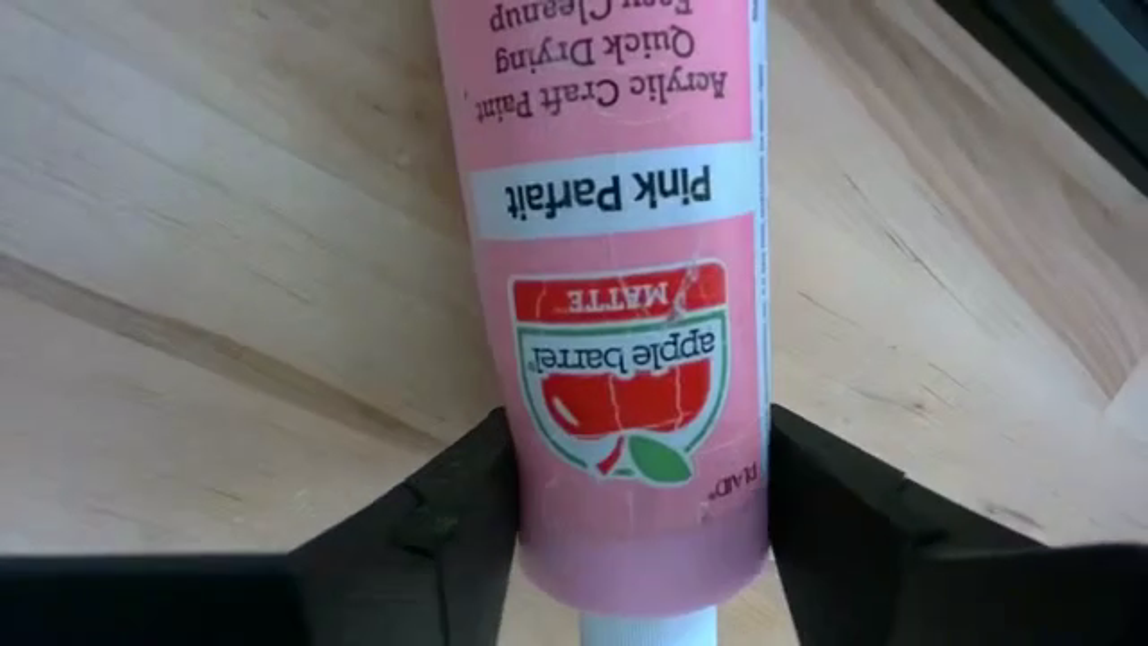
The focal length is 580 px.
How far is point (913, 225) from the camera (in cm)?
13.5
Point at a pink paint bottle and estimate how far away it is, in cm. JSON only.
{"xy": [607, 88], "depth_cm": 6.9}
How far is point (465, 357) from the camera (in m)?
0.119
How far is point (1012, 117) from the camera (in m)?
0.135
